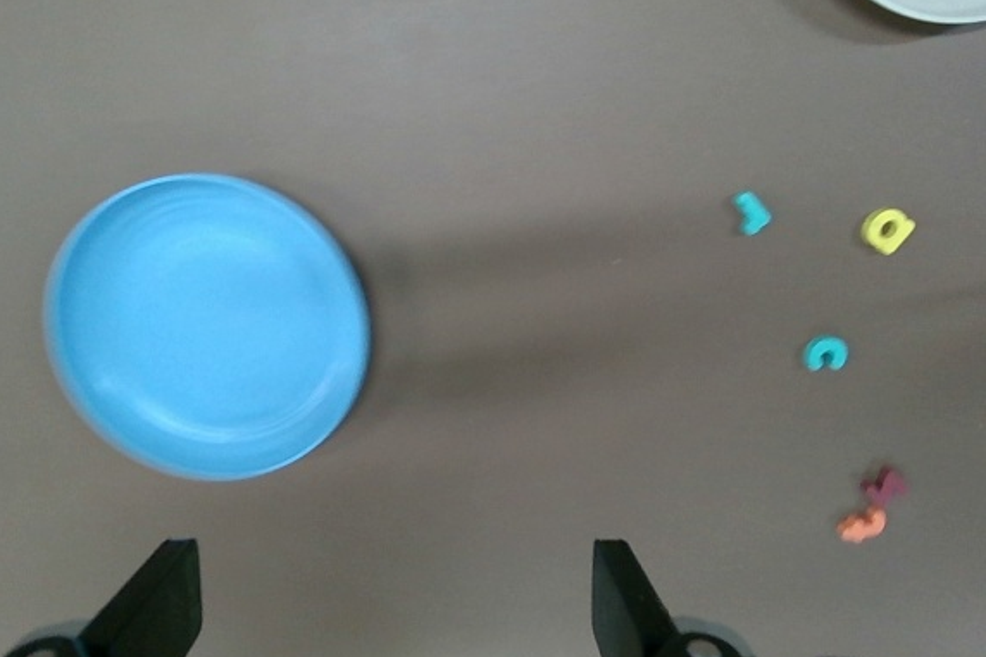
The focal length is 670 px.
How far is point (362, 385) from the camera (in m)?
0.447
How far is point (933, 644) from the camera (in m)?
0.499
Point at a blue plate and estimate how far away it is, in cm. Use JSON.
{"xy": [205, 318], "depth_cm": 43.0}
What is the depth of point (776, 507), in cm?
47.2
